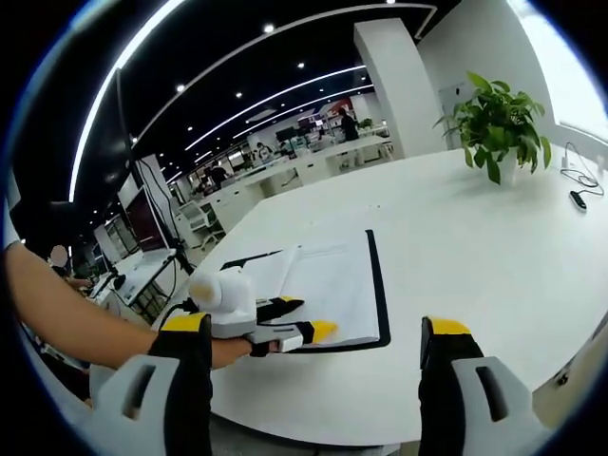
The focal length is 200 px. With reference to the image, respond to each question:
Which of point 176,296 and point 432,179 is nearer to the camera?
point 176,296

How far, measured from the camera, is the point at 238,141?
533.7 cm

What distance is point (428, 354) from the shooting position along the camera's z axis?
10.0 cm

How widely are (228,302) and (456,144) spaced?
3.86m

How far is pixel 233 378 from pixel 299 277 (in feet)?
0.81

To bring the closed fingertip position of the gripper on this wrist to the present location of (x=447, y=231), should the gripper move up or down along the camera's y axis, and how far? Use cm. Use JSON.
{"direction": "up", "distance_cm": 6.6}

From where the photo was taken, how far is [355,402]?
0.17 meters

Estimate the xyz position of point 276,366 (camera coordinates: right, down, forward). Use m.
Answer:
(-0.054, 0.204, 0.255)

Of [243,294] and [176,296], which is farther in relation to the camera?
[176,296]

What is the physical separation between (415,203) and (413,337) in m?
0.42

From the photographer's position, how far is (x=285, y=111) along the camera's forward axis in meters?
5.35

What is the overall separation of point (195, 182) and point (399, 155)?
5524 millimetres

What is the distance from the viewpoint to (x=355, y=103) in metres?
5.34

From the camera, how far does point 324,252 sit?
1.544ft

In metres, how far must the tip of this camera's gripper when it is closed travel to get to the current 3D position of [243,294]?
0.11

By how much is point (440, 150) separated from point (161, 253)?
322.2cm

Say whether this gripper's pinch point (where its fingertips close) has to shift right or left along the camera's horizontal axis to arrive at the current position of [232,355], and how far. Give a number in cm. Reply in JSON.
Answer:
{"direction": "left", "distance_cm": 9.7}

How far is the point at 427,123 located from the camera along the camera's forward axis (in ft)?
7.05

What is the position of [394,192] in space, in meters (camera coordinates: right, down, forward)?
(0.292, -0.144, 0.659)

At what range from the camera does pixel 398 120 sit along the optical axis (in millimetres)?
2215

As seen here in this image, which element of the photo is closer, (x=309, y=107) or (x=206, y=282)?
(x=206, y=282)

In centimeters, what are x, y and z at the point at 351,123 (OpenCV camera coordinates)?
(88.8, -252.1, 404.2)

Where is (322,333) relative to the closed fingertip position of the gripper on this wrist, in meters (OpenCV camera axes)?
(0.010, 0.074, 0.121)

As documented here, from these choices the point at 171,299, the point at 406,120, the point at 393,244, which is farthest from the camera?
the point at 406,120

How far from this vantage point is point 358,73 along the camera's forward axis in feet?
15.40

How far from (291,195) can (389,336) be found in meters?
0.99

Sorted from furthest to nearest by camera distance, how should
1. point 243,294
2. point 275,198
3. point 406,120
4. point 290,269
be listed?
point 406,120 → point 275,198 → point 290,269 → point 243,294
